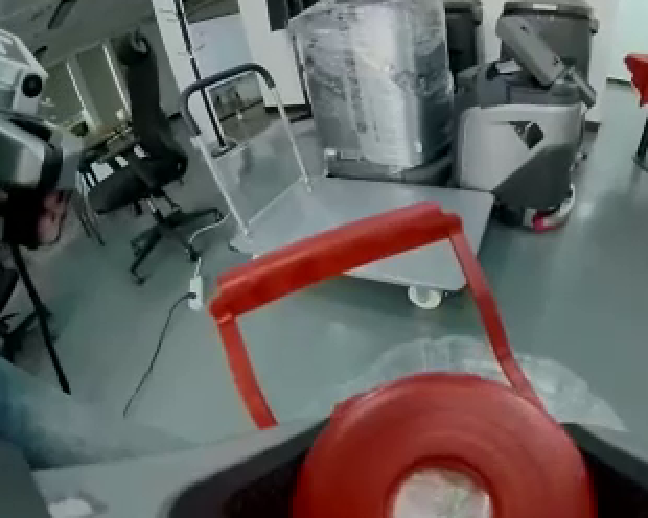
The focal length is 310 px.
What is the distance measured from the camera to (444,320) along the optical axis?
1074 millimetres

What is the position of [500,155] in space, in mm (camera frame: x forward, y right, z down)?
(1155, 709, -455)

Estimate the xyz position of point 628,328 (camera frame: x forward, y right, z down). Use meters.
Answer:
(0.754, 1.044, 0.254)

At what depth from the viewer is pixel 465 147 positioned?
4.166 ft

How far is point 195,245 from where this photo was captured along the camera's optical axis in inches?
79.41

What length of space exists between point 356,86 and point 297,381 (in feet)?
4.233

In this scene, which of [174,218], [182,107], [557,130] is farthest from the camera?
[174,218]

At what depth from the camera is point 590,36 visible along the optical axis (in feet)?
3.736

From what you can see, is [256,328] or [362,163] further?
[362,163]

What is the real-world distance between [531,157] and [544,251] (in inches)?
16.83

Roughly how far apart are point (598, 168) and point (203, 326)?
247.6 centimetres

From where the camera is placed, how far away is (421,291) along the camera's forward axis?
3.576 feet

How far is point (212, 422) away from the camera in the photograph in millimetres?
1077

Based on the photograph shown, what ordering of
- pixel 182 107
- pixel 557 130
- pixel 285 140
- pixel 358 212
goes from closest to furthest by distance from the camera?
pixel 557 130
pixel 182 107
pixel 358 212
pixel 285 140

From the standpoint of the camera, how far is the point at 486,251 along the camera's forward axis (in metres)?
1.266

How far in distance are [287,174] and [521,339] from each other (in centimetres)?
137.1

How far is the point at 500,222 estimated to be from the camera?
54.41 inches

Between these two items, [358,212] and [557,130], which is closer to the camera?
[557,130]

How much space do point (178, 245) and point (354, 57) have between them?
1.497m

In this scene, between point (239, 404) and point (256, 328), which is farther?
point (256, 328)

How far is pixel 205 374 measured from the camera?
1.244 m

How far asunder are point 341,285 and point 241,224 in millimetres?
520

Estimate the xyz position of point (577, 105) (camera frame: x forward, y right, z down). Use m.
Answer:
(0.878, 0.909, -0.625)
